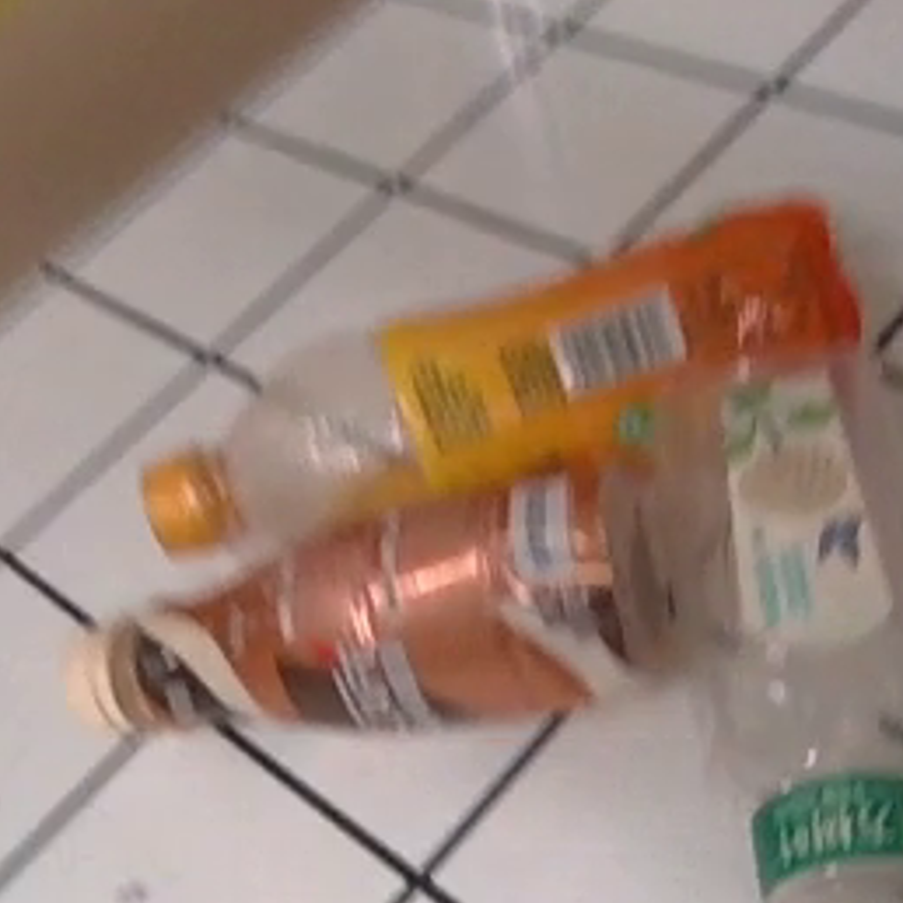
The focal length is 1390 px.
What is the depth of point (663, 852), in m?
0.337
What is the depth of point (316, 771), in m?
0.378
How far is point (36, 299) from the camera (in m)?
0.543
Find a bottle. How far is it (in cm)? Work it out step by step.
Location: (488, 393)
Edges: (144, 497), (845, 277)
Size in the image = sqrt((845 - 144)^2 + (497 - 277)^2) = 735 px
Real size ≈ 20.0 cm
Depth = focal length * real size / size in the image = 1390 * 20.0 / 735 = 37.8 cm
